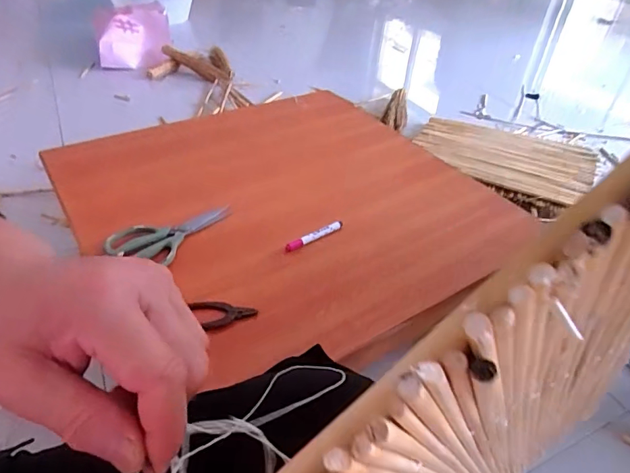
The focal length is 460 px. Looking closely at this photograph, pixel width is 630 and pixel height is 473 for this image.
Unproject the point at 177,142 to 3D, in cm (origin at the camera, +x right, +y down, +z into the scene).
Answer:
(-28.5, -19.5, 96.4)

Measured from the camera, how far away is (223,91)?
1.849m

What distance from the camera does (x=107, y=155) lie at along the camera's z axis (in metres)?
0.910

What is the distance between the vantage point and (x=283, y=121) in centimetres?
103.9

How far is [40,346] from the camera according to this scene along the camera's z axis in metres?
0.174

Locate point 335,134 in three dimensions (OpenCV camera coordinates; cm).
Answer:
(4.7, -22.8, 103.0)

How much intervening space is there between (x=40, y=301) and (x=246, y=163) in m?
0.766

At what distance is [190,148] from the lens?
0.952 m

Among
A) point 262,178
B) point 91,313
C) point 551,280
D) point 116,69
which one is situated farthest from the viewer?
point 116,69

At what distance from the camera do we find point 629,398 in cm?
82.4

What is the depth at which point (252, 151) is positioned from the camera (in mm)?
933

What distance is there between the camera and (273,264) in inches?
27.37

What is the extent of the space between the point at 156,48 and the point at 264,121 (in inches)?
49.33

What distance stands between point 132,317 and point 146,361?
19mm

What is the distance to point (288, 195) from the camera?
834 mm

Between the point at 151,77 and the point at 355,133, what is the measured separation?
1225mm

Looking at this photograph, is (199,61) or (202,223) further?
(199,61)

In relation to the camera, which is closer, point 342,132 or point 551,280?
point 551,280

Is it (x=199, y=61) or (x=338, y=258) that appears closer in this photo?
(x=338, y=258)

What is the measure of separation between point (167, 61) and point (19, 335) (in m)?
1.980

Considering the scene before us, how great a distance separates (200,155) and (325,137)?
10.65 inches

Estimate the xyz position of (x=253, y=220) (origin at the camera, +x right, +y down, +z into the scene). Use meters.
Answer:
(-0.103, -0.027, 0.779)

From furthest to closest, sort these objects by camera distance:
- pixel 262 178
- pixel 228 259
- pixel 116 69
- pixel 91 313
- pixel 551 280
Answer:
pixel 116 69, pixel 262 178, pixel 228 259, pixel 91 313, pixel 551 280
